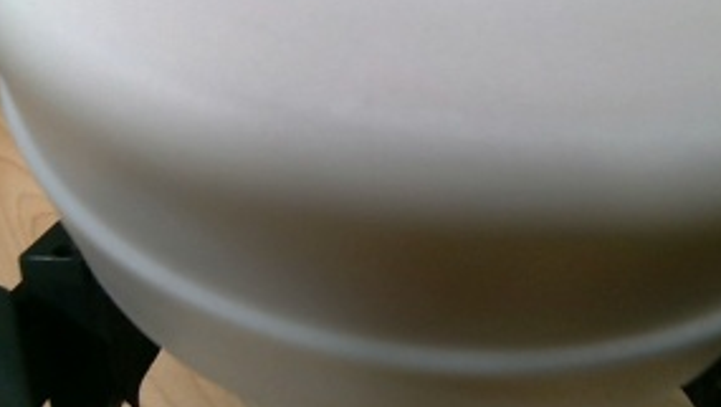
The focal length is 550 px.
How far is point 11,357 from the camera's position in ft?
0.195

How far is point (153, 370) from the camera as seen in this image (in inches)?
6.84

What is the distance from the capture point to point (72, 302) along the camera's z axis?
0.246 ft

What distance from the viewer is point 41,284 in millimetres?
75

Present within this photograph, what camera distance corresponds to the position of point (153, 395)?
0.169 metres

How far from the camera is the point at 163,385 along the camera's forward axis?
17.0cm

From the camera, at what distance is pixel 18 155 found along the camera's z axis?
0.768ft
